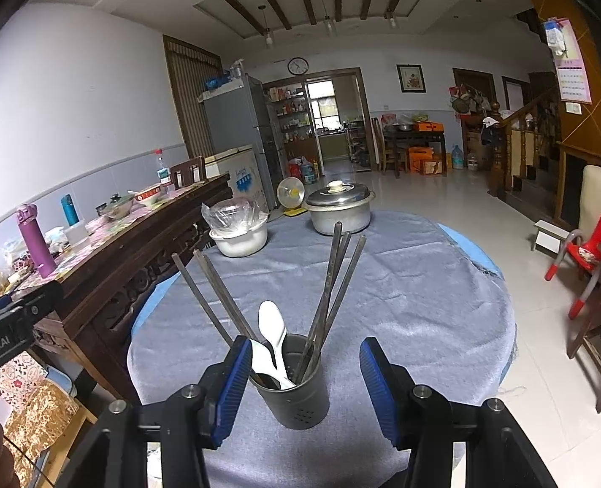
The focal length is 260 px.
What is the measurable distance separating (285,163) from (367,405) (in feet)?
13.82

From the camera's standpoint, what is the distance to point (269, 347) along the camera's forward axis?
274 mm

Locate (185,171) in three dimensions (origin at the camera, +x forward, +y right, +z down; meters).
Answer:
(1.621, -0.783, -0.513)

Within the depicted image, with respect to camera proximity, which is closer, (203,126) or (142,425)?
(142,425)

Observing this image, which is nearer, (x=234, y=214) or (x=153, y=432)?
(x=153, y=432)

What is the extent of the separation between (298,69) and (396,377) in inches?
203.88

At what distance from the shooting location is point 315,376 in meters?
0.23

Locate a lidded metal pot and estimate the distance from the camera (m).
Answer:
(338, 212), 0.711 m

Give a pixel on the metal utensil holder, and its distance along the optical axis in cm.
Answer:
(294, 392), 22.5 cm

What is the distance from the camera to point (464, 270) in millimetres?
475

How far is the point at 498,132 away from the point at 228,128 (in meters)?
3.28

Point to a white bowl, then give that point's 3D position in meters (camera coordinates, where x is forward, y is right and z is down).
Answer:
(239, 238), at (0.718, -0.171, -0.016)

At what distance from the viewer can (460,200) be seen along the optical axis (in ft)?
8.47

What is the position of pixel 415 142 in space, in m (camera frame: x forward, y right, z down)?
(3.867, 1.929, -1.775)

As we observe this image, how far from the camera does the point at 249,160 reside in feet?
8.74

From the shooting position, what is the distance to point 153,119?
1.99m

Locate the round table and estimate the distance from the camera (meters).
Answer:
(446, 313), 0.387 meters

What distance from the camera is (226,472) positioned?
0.21m

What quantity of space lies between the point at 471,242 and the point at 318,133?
4894 mm

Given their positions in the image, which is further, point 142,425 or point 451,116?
point 451,116

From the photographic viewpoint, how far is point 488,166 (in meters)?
3.63
